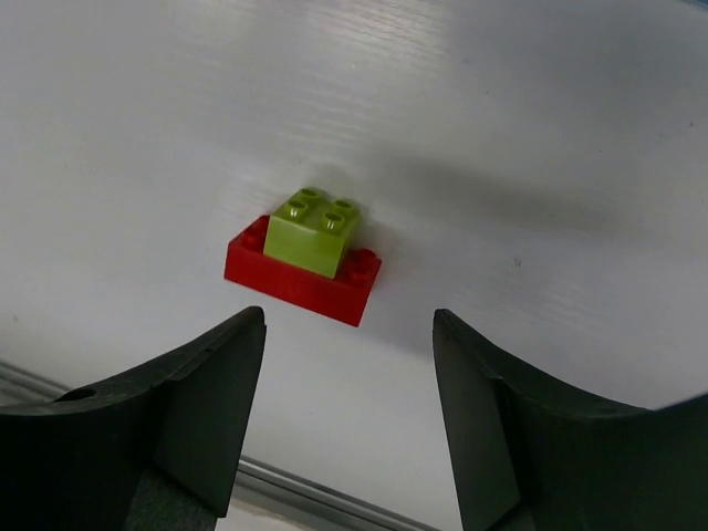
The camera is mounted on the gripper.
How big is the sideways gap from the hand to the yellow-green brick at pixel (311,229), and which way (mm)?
15 millimetres to the left.

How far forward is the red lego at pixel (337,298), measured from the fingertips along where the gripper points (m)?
0.025 metres.

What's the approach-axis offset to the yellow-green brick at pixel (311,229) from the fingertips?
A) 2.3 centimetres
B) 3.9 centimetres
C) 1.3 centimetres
B

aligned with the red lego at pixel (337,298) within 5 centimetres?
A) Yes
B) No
A

